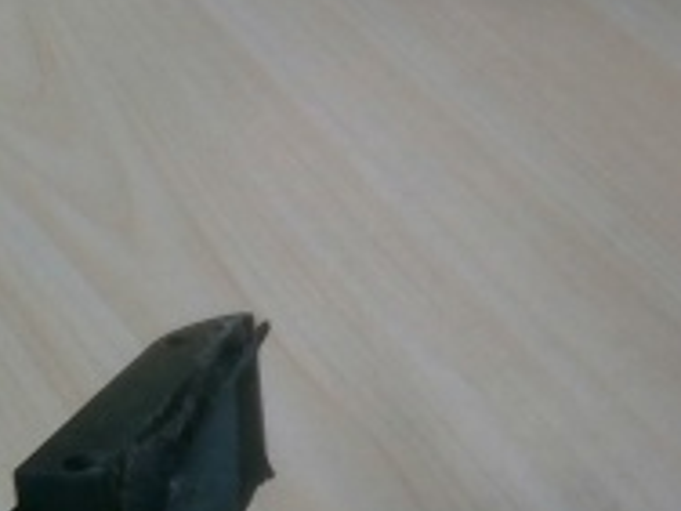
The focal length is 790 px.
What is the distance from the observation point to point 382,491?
137 millimetres

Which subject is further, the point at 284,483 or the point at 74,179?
the point at 74,179

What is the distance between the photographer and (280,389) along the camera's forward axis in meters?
0.150

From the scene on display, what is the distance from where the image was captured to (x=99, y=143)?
18.8 centimetres

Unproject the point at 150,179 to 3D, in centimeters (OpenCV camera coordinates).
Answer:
(-4.0, -1.6, 18.1)

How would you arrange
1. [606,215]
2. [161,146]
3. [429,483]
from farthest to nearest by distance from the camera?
[161,146] > [606,215] > [429,483]

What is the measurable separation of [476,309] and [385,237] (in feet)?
0.084

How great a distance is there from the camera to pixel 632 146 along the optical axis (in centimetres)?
17.6

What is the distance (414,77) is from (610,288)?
72 millimetres

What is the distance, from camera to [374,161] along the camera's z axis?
0.588ft

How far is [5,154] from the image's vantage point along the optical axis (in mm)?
188

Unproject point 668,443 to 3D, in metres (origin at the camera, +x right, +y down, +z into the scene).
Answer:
(0.060, 0.035, 0.136)

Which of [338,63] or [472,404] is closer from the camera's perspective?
[472,404]

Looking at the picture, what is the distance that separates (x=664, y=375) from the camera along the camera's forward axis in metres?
0.144

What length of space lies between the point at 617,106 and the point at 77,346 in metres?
0.130

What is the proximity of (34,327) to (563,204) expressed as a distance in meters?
0.110

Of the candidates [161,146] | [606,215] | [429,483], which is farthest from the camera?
[161,146]

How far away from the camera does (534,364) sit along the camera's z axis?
0.485ft

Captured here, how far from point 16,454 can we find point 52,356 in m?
0.019

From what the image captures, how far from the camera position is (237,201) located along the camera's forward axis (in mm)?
176

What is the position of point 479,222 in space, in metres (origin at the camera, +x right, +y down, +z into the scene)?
(0.030, -0.007, 0.168)

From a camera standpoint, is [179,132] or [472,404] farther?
[179,132]
